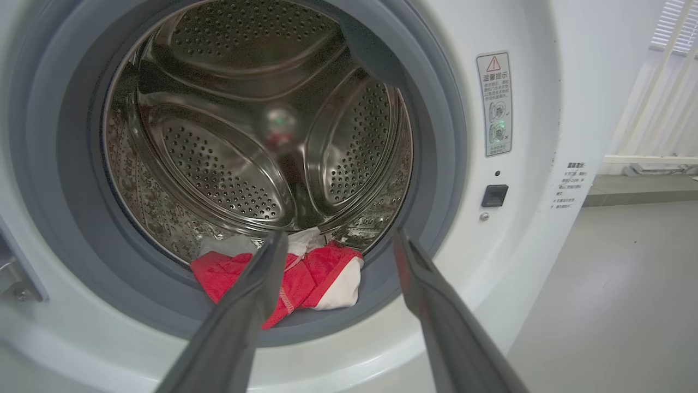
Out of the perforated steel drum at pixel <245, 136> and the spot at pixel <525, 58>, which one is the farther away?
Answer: the perforated steel drum at pixel <245, 136>
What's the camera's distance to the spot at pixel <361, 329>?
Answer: approx. 30.0 cm
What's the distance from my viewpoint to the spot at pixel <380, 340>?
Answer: approx. 31.3 cm
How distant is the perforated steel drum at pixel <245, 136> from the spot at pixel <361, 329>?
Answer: approx. 42.1 cm
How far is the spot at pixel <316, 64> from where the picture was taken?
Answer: approx. 47.7 cm
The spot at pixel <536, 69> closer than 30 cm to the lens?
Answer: yes
